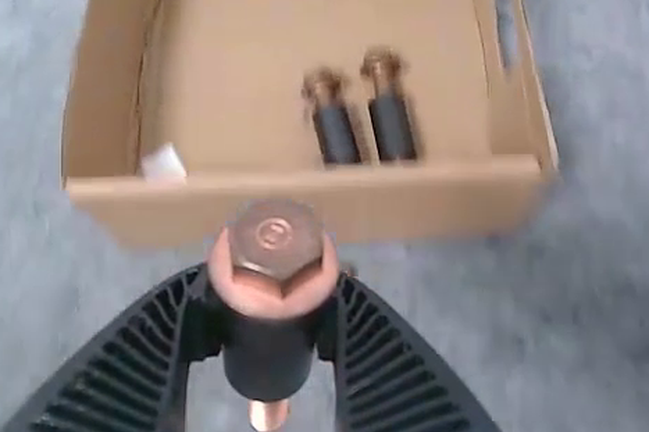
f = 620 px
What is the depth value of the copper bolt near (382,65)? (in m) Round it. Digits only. 0.32
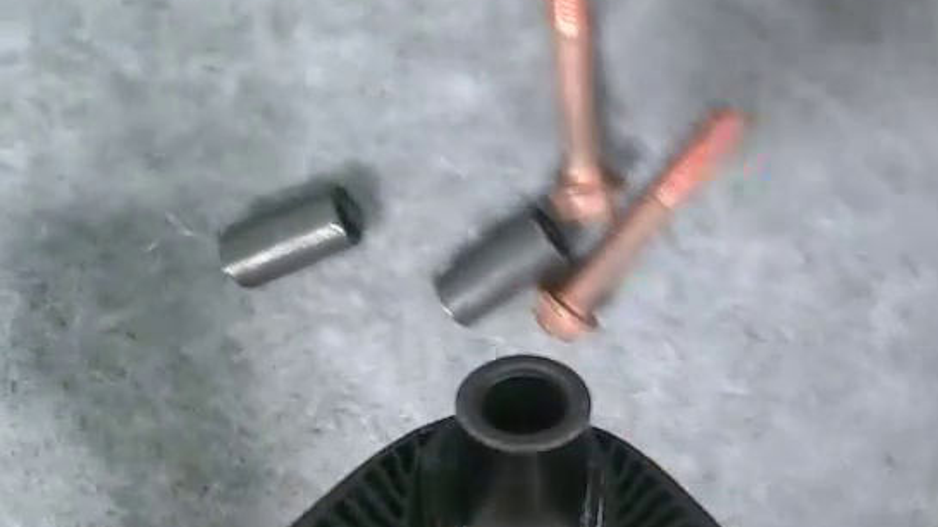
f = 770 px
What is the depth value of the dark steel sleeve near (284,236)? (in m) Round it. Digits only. 0.20
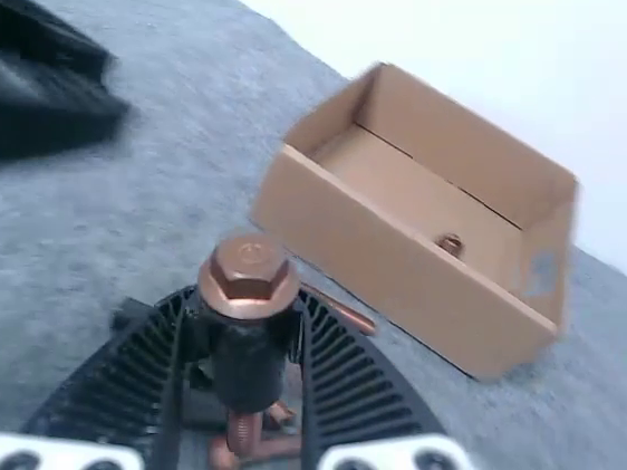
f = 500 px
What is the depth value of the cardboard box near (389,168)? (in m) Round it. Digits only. 0.44
